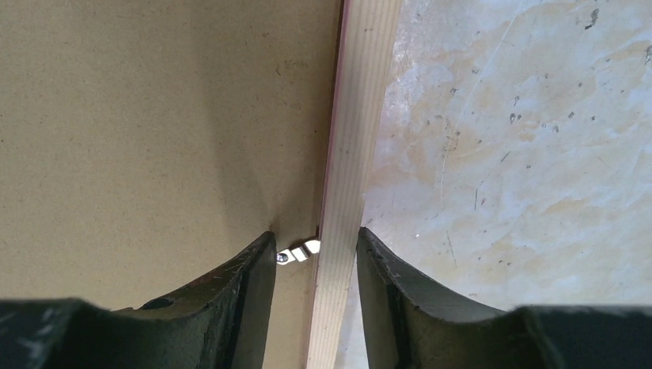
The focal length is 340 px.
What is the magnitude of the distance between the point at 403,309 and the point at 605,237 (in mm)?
169

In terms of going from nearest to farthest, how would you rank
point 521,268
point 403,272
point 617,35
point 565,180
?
point 403,272 → point 617,35 → point 565,180 → point 521,268

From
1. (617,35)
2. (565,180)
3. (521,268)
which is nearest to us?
(617,35)

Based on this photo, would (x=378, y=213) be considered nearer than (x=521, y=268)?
Yes

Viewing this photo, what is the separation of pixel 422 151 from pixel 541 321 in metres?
0.116

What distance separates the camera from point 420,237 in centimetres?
16.9

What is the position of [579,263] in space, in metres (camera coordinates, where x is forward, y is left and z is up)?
(0.185, -0.138, -0.043)

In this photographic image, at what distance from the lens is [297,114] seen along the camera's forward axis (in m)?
0.127

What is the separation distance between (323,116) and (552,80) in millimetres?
90

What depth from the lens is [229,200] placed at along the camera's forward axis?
14.5 centimetres

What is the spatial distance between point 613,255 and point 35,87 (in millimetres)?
273

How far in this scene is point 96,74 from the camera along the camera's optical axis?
0.368ft

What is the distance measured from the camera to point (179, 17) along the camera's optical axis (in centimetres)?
10.7

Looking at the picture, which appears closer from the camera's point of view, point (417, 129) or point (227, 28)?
point (227, 28)

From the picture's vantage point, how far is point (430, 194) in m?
0.156

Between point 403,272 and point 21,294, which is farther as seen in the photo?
point 21,294

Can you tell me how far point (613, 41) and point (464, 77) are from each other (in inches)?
2.17

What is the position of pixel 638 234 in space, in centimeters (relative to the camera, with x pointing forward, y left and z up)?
(17.7, -16.3, -2.6)

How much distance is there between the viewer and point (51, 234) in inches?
5.86

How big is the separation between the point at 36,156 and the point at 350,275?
0.138 meters

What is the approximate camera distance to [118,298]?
0.566ft

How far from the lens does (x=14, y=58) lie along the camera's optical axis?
0.109 m

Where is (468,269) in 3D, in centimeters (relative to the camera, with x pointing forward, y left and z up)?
(18.2, -7.6, -4.5)
